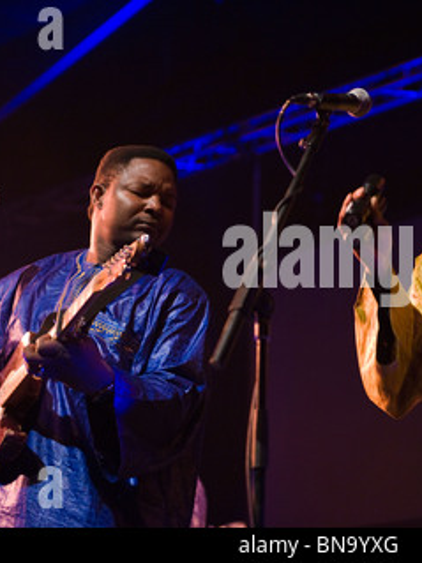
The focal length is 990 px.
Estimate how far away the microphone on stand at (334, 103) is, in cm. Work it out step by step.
Edges: (286, 100), (372, 100)
Real span ≈ 25.1 cm
Span in the image = 372 - 286 = 86 px
Depth = focal length * real span / span in the image = 990 * 25.1 / 86 = 288.9 cm
